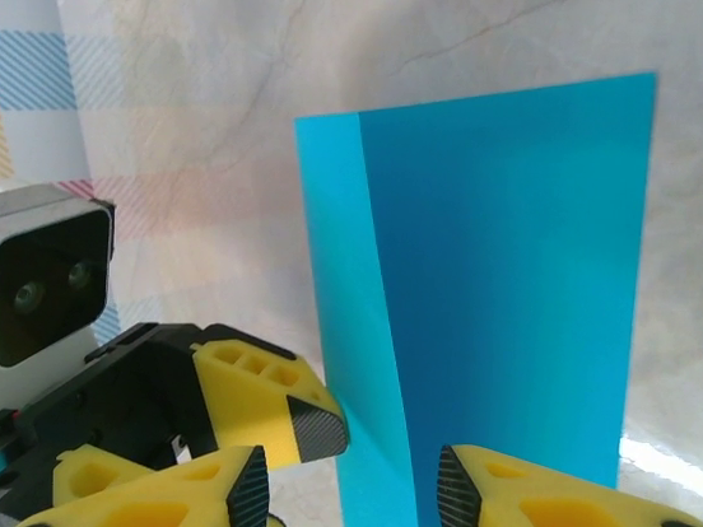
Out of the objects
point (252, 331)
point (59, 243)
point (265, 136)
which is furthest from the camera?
point (252, 331)

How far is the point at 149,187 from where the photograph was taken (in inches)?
16.11

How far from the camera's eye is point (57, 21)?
0.608 metres

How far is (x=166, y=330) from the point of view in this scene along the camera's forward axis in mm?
195

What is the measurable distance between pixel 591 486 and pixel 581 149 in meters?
0.078

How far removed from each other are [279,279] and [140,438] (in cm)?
10.1

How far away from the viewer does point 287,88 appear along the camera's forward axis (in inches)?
8.46

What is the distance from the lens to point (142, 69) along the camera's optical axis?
363 mm

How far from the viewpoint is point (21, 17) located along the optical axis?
0.585 m

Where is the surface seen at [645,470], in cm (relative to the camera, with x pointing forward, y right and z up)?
(12.0, 7.2, -5.1)

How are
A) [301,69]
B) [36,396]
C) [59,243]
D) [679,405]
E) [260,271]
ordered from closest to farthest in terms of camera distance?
[679,405] < [59,243] < [36,396] < [301,69] < [260,271]

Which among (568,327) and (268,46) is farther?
(268,46)

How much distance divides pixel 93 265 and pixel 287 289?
0.347ft

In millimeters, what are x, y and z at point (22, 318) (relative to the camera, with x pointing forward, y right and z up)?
(141, -95, -16)

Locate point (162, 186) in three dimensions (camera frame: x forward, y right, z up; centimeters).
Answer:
(38.0, -14.4, 5.8)

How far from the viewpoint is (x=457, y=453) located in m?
0.082

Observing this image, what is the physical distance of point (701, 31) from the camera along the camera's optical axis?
0.097 metres

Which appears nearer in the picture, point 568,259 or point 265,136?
point 568,259

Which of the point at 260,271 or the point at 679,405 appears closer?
the point at 679,405

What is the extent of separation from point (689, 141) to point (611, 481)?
8.5 cm

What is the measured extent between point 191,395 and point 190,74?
0.196 meters

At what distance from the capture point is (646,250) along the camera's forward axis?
111 millimetres

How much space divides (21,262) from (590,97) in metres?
0.149
